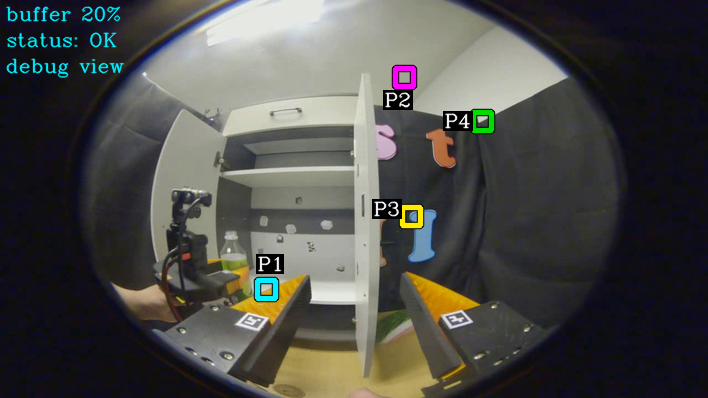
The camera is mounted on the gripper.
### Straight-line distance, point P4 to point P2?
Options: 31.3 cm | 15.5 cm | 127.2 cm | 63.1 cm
127.2 cm

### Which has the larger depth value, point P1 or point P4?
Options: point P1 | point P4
point P4

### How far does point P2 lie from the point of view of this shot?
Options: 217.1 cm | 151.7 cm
151.7 cm

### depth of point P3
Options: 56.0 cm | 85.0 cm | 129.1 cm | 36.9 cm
85.0 cm

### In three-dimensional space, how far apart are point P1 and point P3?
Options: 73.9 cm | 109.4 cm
73.9 cm

